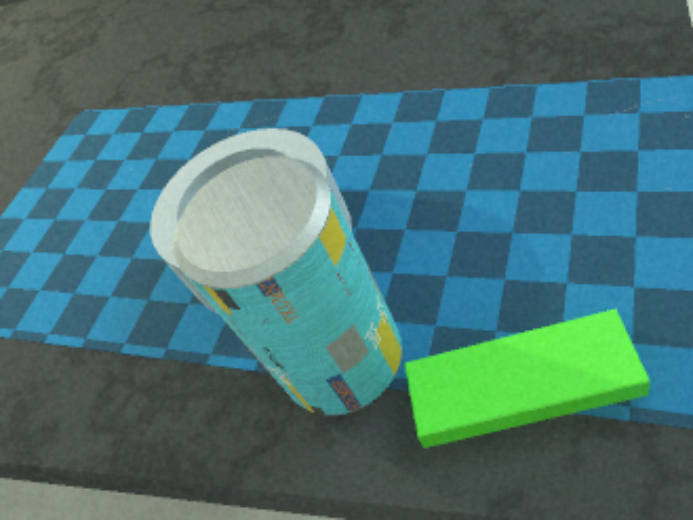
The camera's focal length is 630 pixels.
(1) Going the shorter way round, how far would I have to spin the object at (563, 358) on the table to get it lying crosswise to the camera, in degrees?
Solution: 6 degrees.
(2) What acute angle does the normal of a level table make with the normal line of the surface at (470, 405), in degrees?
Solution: 0 degrees.
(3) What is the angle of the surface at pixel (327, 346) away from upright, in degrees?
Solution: 0 degrees.
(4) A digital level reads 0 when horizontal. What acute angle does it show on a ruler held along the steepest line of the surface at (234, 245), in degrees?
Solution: 0 degrees.
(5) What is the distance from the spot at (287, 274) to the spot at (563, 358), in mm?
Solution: 136 mm.
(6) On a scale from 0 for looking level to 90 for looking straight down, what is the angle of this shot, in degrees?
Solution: 48 degrees.
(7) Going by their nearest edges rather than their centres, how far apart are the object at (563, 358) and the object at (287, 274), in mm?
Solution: 6 mm.
